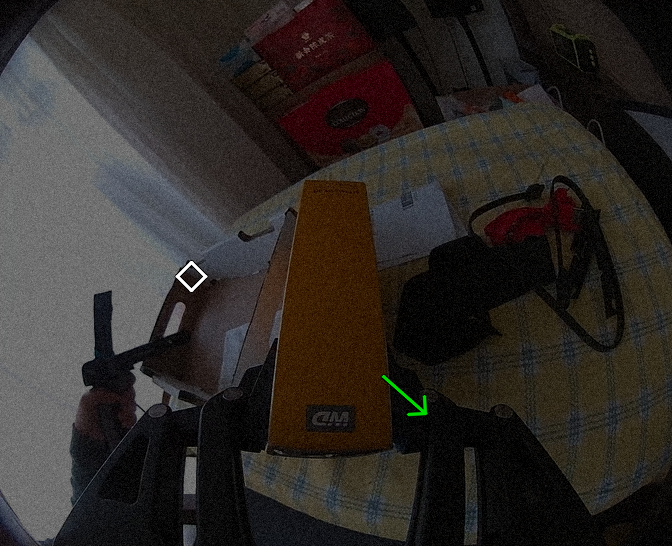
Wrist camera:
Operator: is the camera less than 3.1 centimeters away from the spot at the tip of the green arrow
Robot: no
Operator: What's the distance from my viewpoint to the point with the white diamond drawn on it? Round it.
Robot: 38 centimeters
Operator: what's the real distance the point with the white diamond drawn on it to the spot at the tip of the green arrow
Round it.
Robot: 41 centimeters
